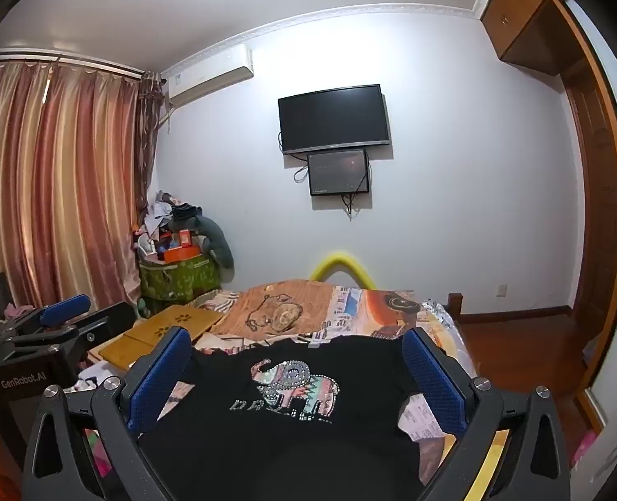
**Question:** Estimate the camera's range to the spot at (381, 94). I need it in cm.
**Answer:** 143.0cm

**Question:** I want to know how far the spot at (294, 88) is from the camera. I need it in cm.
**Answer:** 158.2cm

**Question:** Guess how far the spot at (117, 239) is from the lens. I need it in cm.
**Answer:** 158.9cm

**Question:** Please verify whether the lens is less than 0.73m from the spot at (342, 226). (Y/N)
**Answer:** N

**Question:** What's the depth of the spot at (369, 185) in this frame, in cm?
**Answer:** 155.4cm

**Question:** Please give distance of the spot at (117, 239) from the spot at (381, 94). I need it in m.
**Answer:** 2.231m

